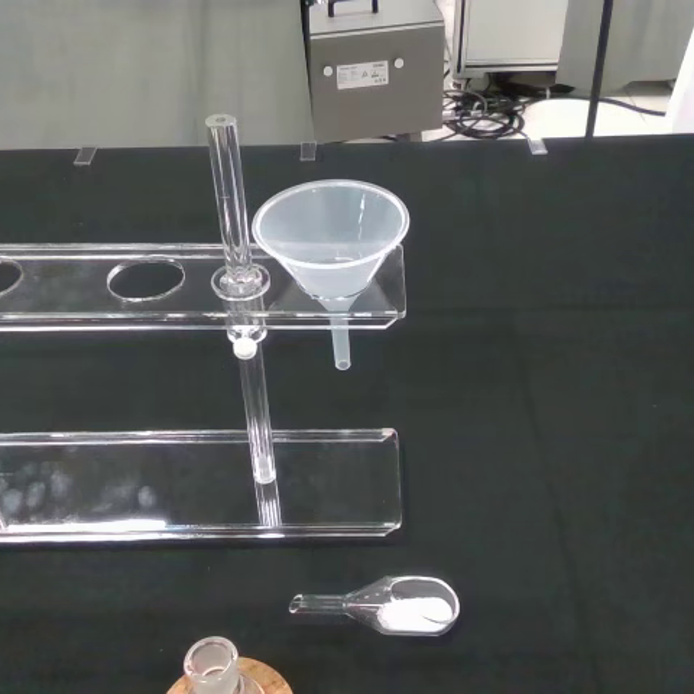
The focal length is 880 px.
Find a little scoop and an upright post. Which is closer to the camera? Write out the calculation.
Little scoop: at (383, 606), depth ≈ 54.8 cm
Upright post: at (232, 204), depth ≈ 49.3 cm
Comparison: 49.3 < 54.8
Closer: upright post
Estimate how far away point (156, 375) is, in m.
0.739
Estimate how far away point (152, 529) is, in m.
0.616
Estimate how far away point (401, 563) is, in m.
0.594
